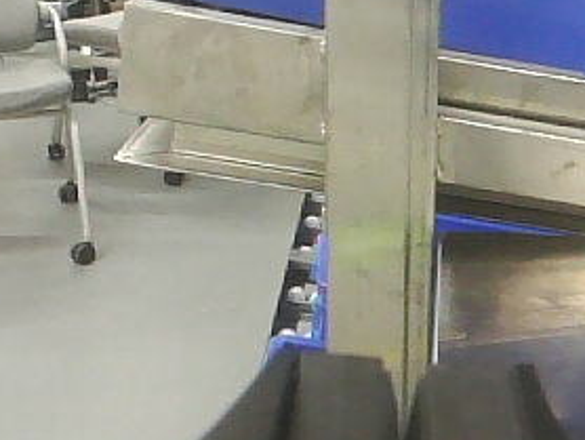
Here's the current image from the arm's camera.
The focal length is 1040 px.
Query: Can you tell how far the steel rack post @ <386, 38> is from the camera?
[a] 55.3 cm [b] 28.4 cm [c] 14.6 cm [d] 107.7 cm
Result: a
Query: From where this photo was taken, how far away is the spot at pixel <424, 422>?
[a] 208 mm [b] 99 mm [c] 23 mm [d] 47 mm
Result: b
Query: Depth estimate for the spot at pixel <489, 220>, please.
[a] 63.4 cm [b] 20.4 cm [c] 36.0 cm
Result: a
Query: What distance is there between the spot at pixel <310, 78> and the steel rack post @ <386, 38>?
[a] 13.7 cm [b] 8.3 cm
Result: b
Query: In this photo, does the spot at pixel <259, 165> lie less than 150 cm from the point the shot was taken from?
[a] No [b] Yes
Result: b
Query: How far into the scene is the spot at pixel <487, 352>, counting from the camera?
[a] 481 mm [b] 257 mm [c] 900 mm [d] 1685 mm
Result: a
